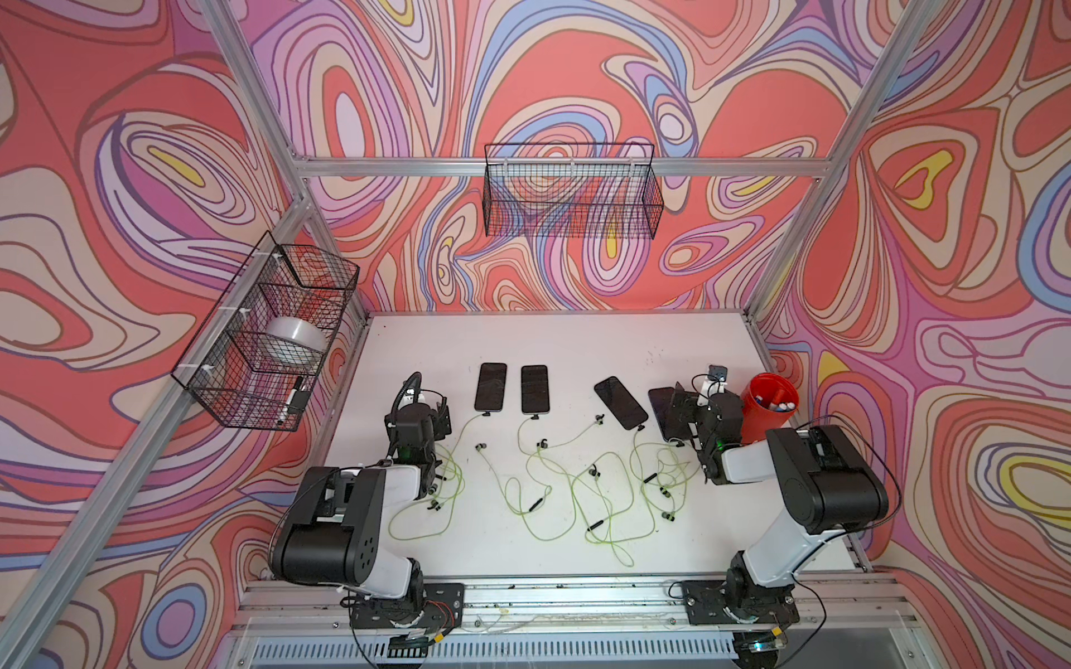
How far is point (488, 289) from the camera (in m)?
1.206
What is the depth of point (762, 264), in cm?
114.4
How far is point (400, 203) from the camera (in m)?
0.997
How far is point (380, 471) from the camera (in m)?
0.500
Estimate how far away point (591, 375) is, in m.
1.075
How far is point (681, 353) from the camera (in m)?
1.134
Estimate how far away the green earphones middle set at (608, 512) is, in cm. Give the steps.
True size ≈ 12.1 cm
Opposite edges: (581, 520), (635, 505)
Apparent size = √((635 − 581)² + (520 − 505)²) = 56 px
Focal length ≈ 410 px
Depth = focal length × true size / apparent size = 410 × 12.1 / 56 = 88.6 cm
